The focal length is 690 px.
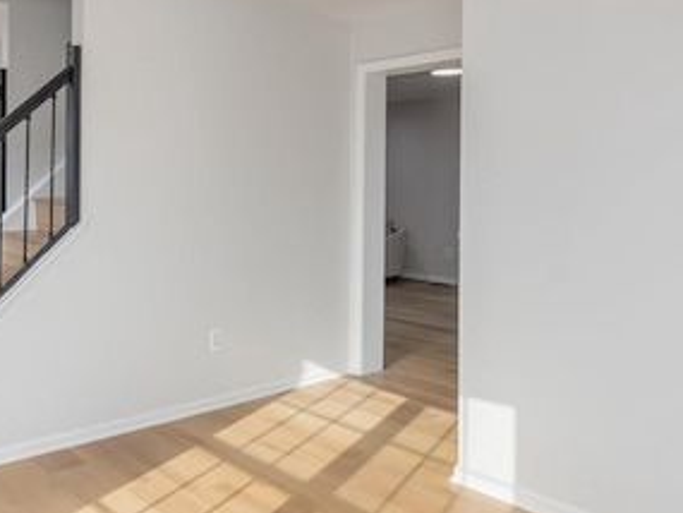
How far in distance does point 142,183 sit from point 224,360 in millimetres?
1167

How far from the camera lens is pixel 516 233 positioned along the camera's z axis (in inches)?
115

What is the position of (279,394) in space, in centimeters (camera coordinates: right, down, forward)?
(-41, 83, 433)

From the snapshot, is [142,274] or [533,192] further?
[142,274]

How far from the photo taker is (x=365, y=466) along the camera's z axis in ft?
11.0

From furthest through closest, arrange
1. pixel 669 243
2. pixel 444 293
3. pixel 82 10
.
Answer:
pixel 444 293
pixel 82 10
pixel 669 243

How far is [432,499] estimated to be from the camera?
10.0 ft

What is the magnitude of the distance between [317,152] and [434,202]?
16.7ft

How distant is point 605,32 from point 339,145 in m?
2.16

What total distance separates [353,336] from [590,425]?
215 cm

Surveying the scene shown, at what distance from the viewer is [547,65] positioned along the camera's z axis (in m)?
2.78

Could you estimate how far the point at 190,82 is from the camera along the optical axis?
3660 millimetres

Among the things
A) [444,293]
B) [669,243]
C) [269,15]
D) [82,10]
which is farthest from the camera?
[444,293]

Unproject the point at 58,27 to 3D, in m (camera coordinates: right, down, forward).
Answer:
(-1.82, -1.47, 4.06)

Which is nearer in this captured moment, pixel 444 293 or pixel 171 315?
pixel 171 315

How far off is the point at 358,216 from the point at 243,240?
0.94m

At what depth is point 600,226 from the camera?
2.72m

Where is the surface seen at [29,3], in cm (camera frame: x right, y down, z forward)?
(-194, -158, 391)

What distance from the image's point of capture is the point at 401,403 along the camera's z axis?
4.27 metres

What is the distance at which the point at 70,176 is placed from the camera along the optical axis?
10.7 ft

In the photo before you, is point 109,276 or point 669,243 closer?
point 669,243

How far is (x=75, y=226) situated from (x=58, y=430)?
99 centimetres

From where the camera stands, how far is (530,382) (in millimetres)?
2950
